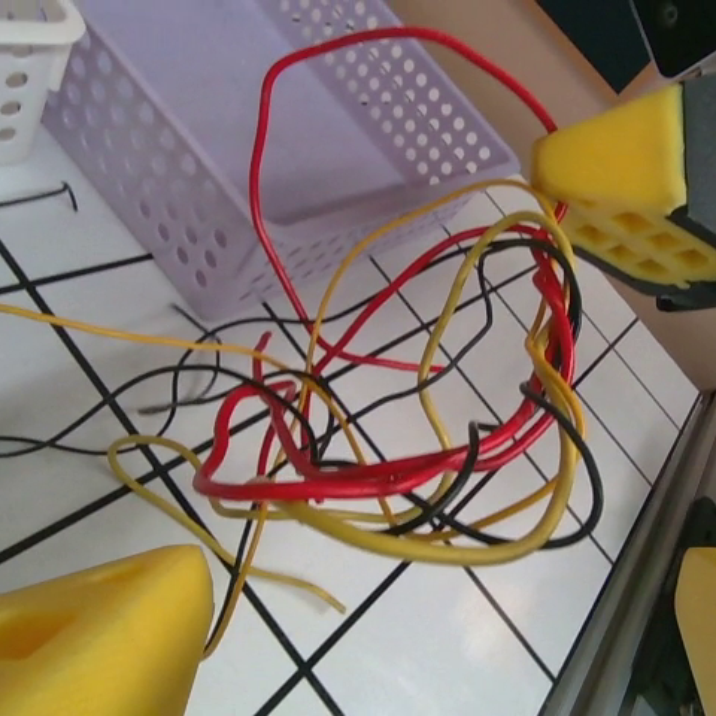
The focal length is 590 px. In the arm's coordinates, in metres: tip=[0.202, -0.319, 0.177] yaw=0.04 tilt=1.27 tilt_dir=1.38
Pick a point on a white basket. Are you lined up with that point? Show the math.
White basket: at (15, 41)
Spot straight below the gripper: below the image
Gap right in the image ≈ -0.134 m
Gap up in the image ≈ 0.189 m
Image right, in the arm's axes = (cos(yaw), sin(yaw)) = (cos(0.04), sin(0.04)) = (0.999, 0.040)
Image up, in the arm's axes = (-sin(yaw), cos(yaw)) = (-0.040, 0.999)
Move = gap right × image right + gap up × image up = -0.134 × (0.999, 0.040) + 0.189 × (-0.040, 0.999) = (-0.141, 0.183) m
Goal = tip + move = (0.202, -0.319) + (-0.141, 0.183) = (0.061, -0.136) m
Distance to move = √((-0.141)² + 0.183²) = 0.231 m
Lined up (within 0.02 m)? 0.231 ≥ 0.02, so no
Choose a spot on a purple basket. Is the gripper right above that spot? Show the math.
Purple basket: at (376, 134)
Spot straight below the gripper: below the image
Gap right in the image ≈ 0.039 m
Gap up in the image ≈ 0.416 m
Image right, in the arm's axes = (cos(yaw), sin(yaw)) = (cos(0.04), sin(0.04)) = (0.999, 0.040)
Image up, in the arm's axes = (-sin(yaw), cos(yaw)) = (-0.040, 0.999)
Move = gap right × image right + gap up × image up = 0.039 × (0.999, 0.040) + 0.416 × (-0.040, 0.999) = (0.022, 0.417) m
Goal = tip + move = (0.202, -0.319) + (0.022, 0.417) = (0.224, 0.098) m
Distance to move = √(0.022² + 0.417²) = 0.418 m
Lined up (within 0.02 m)? 0.418 ≥ 0.02, so no
